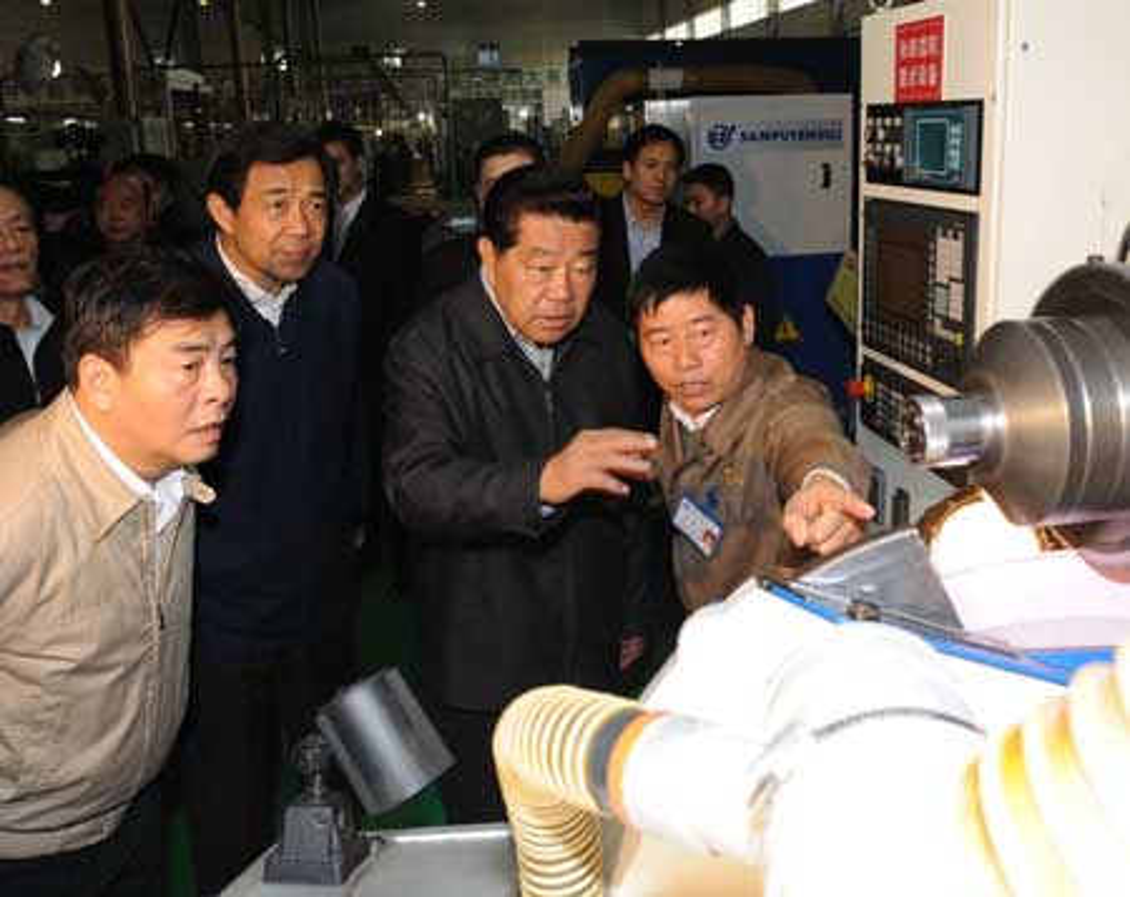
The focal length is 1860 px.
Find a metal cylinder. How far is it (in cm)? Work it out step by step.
Pixel: (382, 739)
Edges: (355, 684), (410, 795)
Span in the image = sqrt((410 - 355)^2 + (795 - 684)^2) = 124 px
True span ≈ 13.1 cm
Distance = focal length * true span / span in the image = 1860 * 13.1 / 124 = 196.5 cm
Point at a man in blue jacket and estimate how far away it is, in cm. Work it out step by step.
Pixel: (269, 493)
Edges: (232, 878), (300, 131)
Span in the image = sqrt((300 - 232)^2 + (878 - 131)^2) = 750 px
True span ≈ 115.0 cm
Distance = focal length * true span / span in the image = 1860 * 115.0 / 750 = 285.2 cm
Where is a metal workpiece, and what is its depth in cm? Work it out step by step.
Pixel: (947, 428)
Edges: (900, 435), (998, 423)
Span in the image = sqrt((998 - 900)^2 + (435 - 423)^2) = 99 px
True span ≈ 9.9 cm
Distance = focal length * true span / span in the image = 1860 * 9.9 / 99 = 186.0 cm
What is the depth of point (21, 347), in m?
3.19
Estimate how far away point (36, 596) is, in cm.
231.6
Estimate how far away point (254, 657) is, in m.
2.85
